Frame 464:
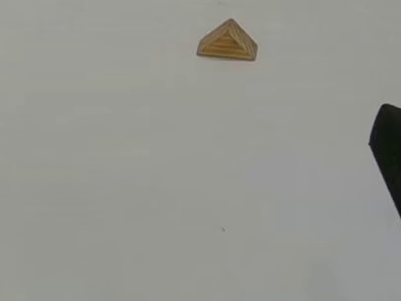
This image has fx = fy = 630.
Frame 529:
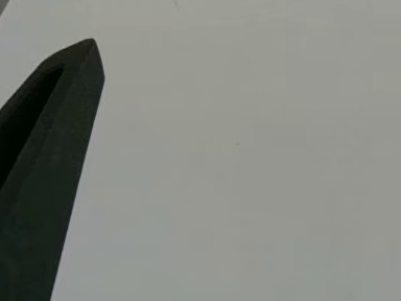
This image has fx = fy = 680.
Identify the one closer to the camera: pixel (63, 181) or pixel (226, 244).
pixel (63, 181)
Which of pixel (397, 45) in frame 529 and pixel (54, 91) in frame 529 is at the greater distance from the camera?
pixel (397, 45) in frame 529
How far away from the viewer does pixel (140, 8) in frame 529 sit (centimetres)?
53.0 cm
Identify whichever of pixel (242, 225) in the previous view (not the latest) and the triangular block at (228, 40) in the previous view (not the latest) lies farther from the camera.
the triangular block at (228, 40) in the previous view (not the latest)
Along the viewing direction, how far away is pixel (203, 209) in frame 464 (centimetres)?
40.0 cm
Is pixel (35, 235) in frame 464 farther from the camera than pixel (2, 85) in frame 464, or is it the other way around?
pixel (2, 85) in frame 464
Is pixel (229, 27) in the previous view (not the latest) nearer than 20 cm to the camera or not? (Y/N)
N
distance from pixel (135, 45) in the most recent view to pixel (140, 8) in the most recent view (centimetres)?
4.6 cm
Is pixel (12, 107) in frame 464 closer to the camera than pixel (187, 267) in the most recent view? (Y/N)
N
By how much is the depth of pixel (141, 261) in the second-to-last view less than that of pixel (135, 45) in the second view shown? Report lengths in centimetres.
13.4 cm
